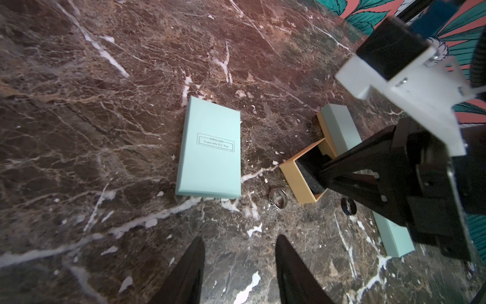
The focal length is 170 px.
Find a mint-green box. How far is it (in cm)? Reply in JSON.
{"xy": [210, 148], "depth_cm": 14.5}
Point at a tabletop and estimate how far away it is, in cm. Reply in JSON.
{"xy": [105, 105], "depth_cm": 14.4}
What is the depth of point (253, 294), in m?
0.148
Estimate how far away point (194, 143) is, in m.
0.140
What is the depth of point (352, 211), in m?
0.244
